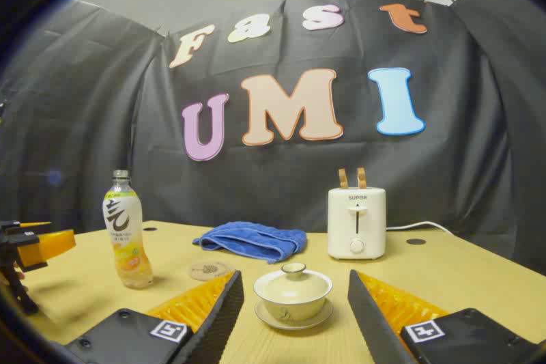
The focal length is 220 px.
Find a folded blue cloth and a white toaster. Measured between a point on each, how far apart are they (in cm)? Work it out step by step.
Folded blue cloth: pixel (253, 240), depth: about 50.5 cm
White toaster: pixel (356, 222), depth: about 45.2 cm
Gap across the image: about 23.9 cm
Depth gap = 50.5 - 45.2 = 5.3 cm
Straight-line distance = sqrt(gap across the image^2 + depth gap^2) = sqrt(23.9^2 + 5.3^2) = 24.5 cm
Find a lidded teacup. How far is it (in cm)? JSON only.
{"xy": [293, 295], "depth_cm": 20.8}
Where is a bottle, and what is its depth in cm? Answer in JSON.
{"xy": [126, 229], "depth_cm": 24.9}
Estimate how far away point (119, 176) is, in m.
0.259
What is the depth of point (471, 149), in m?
0.600
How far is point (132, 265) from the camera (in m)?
0.250
